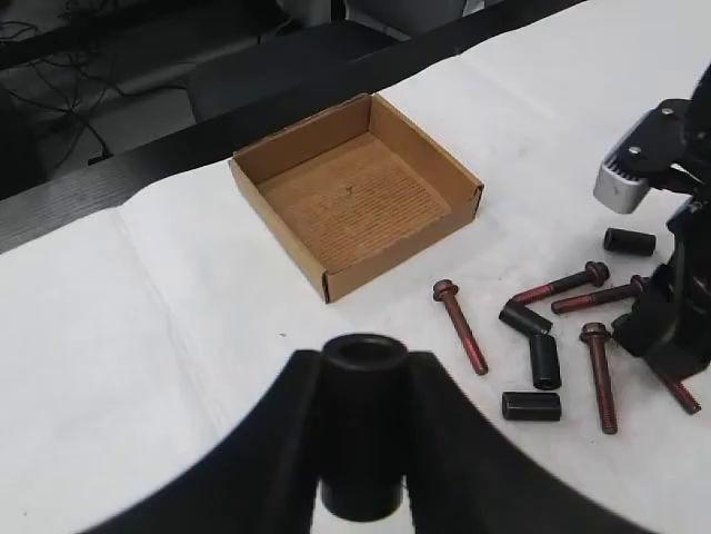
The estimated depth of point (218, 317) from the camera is 0.42 metres.
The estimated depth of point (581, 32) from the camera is 0.64 metres.
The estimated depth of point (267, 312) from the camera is 0.42 metres.
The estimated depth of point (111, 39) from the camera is 1.97 metres.
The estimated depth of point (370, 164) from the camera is 0.51 metres.
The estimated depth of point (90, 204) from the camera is 0.50 metres.
